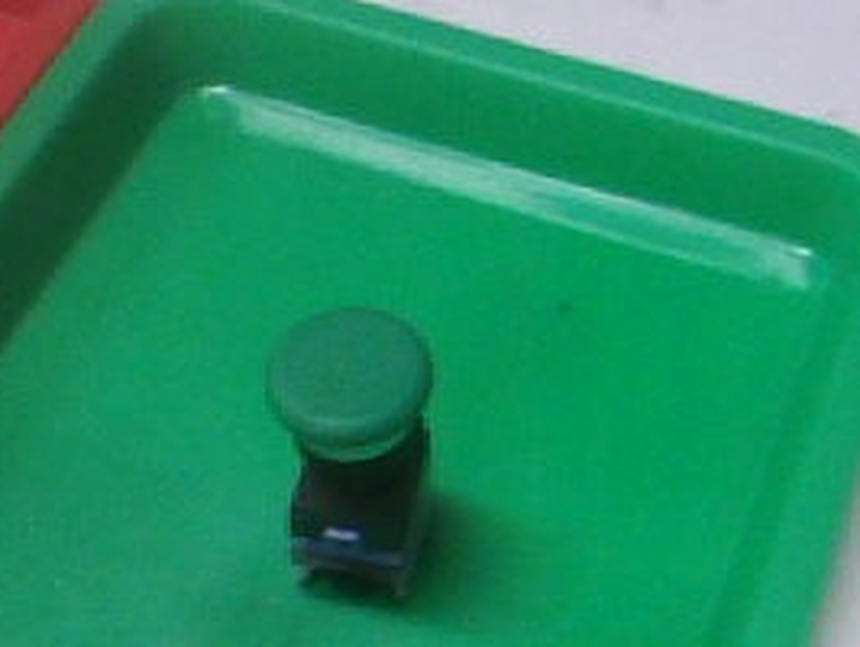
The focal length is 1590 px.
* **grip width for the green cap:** 3.6 centimeters
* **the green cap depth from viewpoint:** 35.3 centimeters
